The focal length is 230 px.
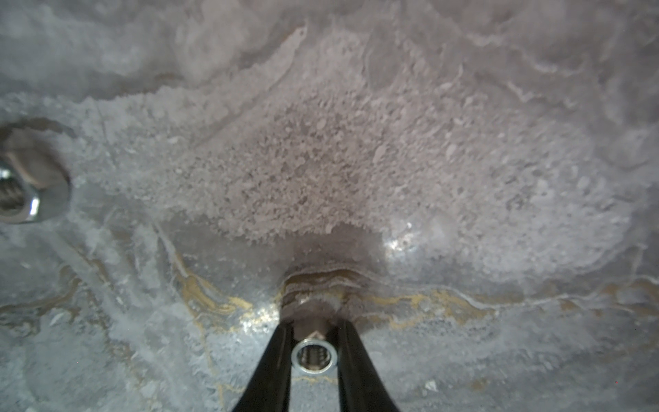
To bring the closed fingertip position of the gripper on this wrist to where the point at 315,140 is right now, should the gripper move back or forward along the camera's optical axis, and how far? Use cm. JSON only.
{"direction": "back", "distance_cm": 2.0}

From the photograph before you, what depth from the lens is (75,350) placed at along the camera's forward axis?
105mm

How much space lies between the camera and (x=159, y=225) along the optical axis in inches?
3.36

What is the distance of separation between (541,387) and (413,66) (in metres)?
0.142

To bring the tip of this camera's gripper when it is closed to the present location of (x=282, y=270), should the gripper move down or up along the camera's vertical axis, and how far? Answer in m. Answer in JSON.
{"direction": "up", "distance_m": 0.026}

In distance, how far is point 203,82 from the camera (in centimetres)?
7.1

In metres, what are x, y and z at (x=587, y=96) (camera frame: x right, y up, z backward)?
(0.081, 0.030, -0.069)

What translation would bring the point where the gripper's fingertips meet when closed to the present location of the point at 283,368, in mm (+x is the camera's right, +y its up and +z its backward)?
(-11, 2, 22)

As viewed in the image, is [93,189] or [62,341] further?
[62,341]

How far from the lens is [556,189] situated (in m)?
0.078

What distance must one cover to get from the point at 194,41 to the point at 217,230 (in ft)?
0.186

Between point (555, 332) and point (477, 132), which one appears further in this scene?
point (555, 332)

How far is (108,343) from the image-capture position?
4.08 inches

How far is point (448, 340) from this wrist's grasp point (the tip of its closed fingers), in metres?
0.056

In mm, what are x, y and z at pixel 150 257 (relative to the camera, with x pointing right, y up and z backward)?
(-64, -20, -90)

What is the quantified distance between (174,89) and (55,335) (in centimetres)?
11.9

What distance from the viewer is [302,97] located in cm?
7.1

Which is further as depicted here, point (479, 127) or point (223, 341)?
point (223, 341)

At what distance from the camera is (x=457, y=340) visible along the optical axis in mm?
98

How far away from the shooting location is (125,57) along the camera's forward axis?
69 mm

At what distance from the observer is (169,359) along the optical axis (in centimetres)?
10.5

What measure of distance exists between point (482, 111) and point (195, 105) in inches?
3.52

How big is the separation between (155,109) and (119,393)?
13.0 cm

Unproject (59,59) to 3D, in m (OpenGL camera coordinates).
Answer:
(-0.078, 0.041, -0.070)

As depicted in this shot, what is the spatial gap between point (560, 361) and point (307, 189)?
0.428 ft
